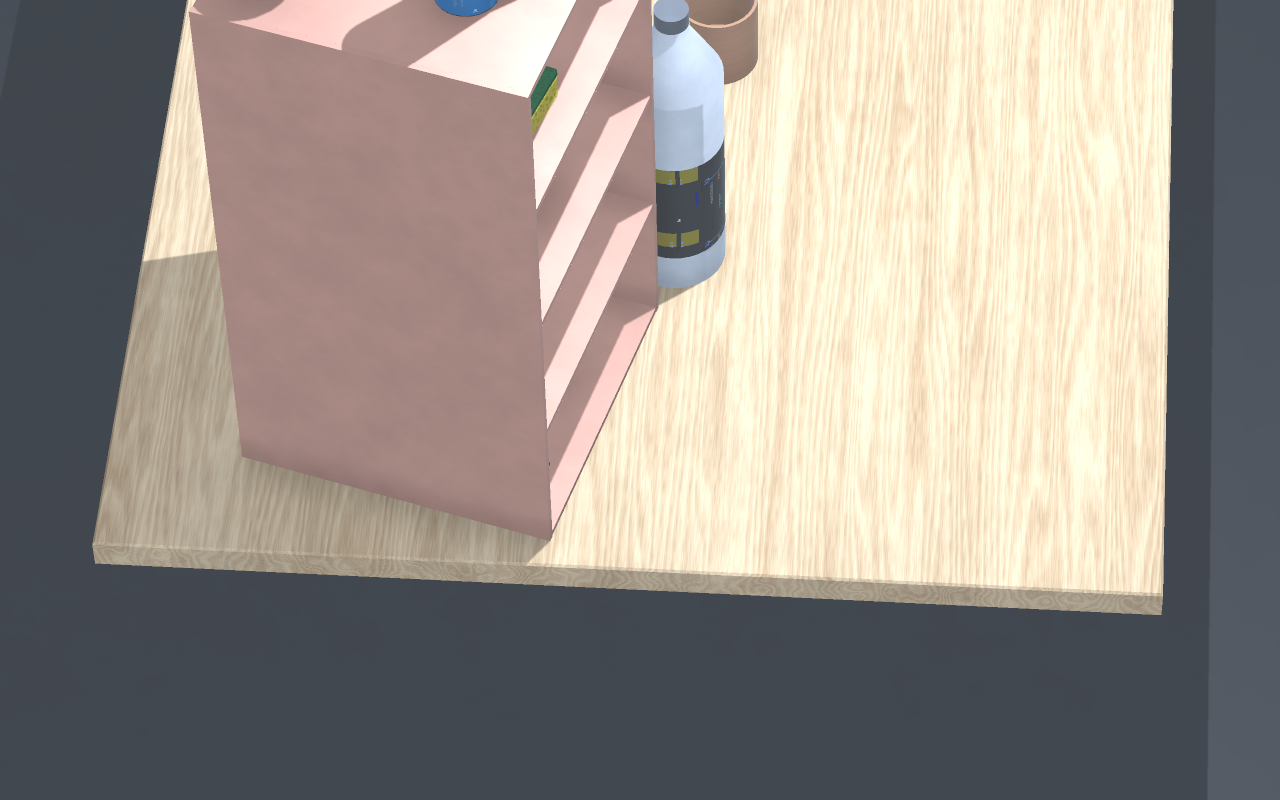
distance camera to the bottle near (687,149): 4.66 meters.
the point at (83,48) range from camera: 5.89 meters.
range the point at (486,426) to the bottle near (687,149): 0.32 meters.
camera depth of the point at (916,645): 5.37 meters.
